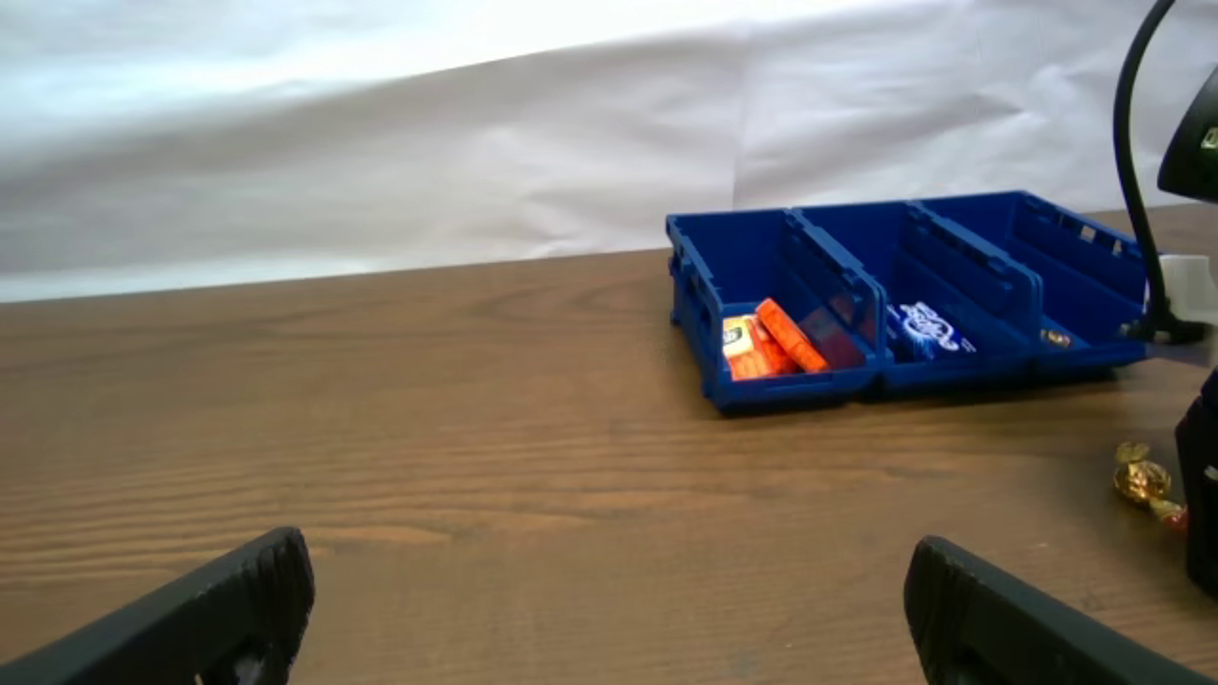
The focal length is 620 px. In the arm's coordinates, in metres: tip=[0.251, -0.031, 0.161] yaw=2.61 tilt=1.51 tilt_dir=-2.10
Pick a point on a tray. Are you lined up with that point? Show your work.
Tray: pixel (764, 389)
Spot straight below the gripper: below the image
Offset right in the image ≈ 0.081 m
Offset up in the image ≈ 0.248 m
Image right, in the arm's axes = (cos(yaw), sin(yaw)) = (cos(2.61), sin(2.61)) = (-0.862, 0.507)
Image up, in the arm's axes = (-sin(yaw), cos(yaw)) = (-0.507, -0.862)
Move = offset right · image right + offset up · image up = 0.081 · (-0.862, 0.507) + 0.248 · (-0.507, -0.862) = (-0.196, -0.173) m
Goal = tip + move = (0.251, -0.031) + (-0.196, -0.173) = (0.055, -0.204) m
Distance to move = √((-0.196)² + (-0.173)²) = 0.261 m
Lined up (within 0.02 m)? 0.261 ≥ 0.02, so no
